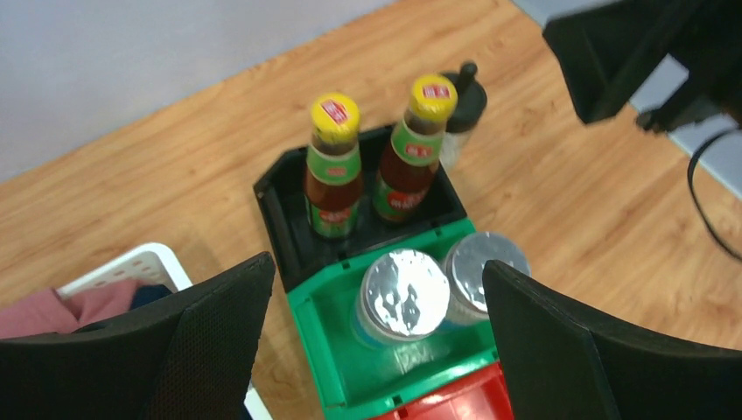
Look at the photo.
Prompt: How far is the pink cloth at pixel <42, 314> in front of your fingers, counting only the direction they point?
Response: ~3.1 cm

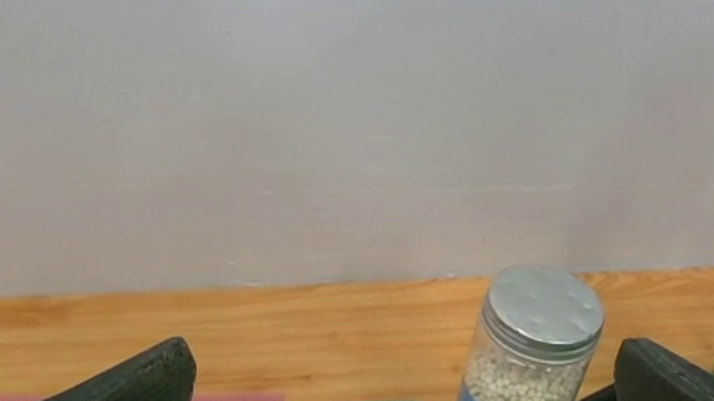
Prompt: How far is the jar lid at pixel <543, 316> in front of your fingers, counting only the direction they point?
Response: ~11.7 cm

